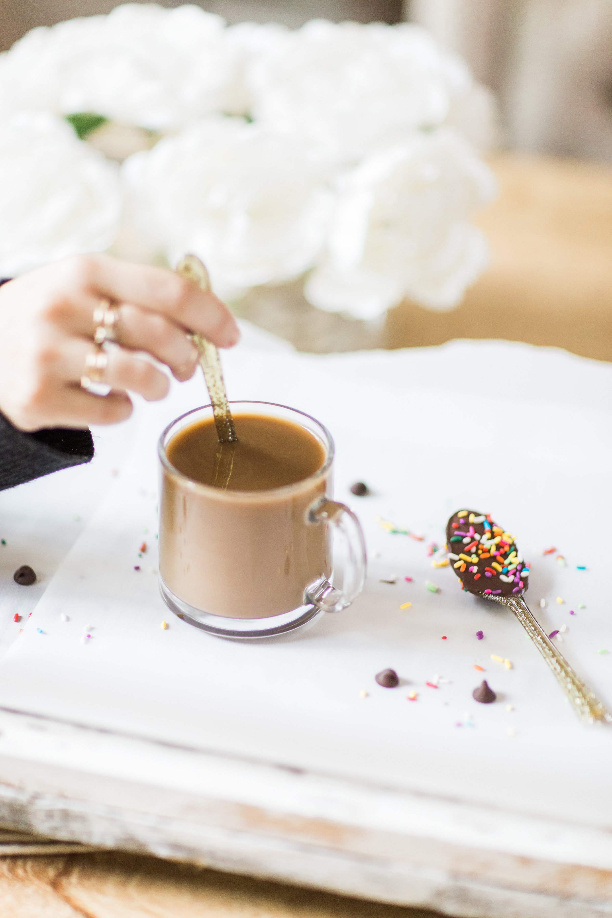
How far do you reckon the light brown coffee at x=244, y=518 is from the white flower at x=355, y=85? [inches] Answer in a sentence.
The direct distance between the light brown coffee at x=244, y=518 and the white flower at x=355, y=85 works out to 15.4 inches.
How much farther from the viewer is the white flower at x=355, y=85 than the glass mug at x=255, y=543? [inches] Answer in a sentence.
Relative to the glass mug at x=255, y=543, the white flower at x=355, y=85 is further back by 10.3 inches.
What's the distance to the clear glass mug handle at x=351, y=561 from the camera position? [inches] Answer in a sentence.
The clear glass mug handle at x=351, y=561 lies at roughly 22.2 inches from the camera.
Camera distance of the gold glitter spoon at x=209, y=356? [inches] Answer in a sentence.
By my estimate, the gold glitter spoon at x=209, y=356 is 22.0 inches from the camera.
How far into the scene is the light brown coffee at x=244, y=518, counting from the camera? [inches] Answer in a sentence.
Measured from the camera, the light brown coffee at x=244, y=518 is 21.6 inches away.
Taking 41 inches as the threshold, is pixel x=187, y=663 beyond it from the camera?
No.
